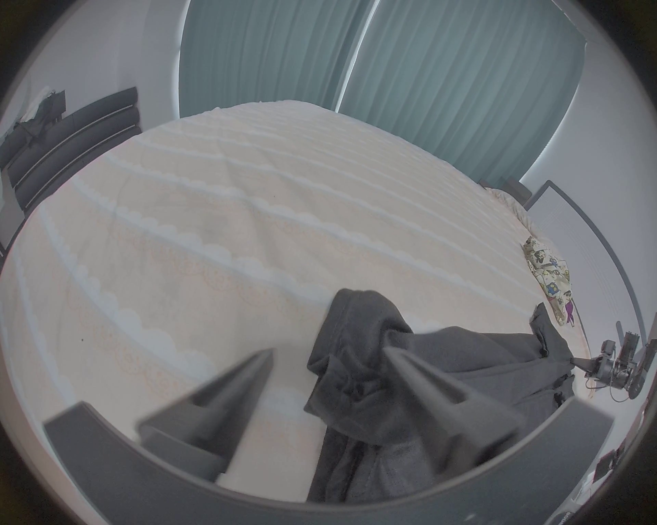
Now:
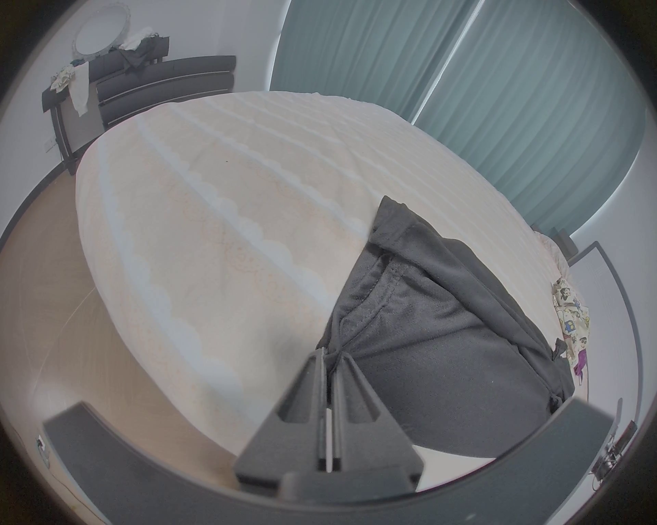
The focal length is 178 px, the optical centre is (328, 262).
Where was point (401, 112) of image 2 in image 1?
[322, 101]
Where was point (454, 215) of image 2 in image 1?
[420, 242]
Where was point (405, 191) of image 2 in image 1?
[350, 246]
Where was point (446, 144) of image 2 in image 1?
[376, 123]
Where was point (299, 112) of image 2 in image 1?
[185, 150]
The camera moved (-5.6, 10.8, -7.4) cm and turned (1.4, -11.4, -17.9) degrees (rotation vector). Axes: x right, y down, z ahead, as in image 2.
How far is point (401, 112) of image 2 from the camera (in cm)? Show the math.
In image 1: (322, 101)
Lens distortion: too large to triangulate
Depth by eye: about 113.4 cm
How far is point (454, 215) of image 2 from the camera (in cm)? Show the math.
In image 1: (420, 242)
Lens distortion: too large to triangulate
Depth by eye: about 26.8 cm
